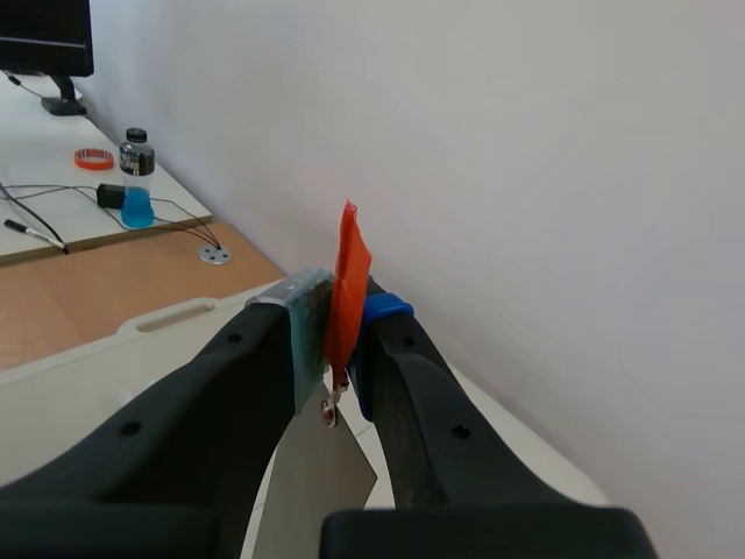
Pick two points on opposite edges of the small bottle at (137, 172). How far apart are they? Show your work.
Physical size ≈ 23.0 cm
Edge pixels: (137, 128), (137, 227)
Apparent size = 227 - 128 = 99 px
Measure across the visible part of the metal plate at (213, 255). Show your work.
Physical size ≈ 7.4 cm
Edge pixels: (198, 252), (230, 257)
Apparent size = sqrt((230 - 198)^2 + (257 - 252)^2) = 32 px
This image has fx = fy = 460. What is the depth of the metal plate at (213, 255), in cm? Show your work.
Distance from the camera = focal length * physical size / apparent size = 460 * 7.4 / 32 = 106.4 cm
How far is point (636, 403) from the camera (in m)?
0.648
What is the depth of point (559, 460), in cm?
58.4
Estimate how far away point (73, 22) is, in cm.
116.3
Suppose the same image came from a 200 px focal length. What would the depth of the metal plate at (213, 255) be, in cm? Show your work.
Distance from the camera = focal length * physical size / apparent size = 200 * 7.4 / 32 = 46.2 cm
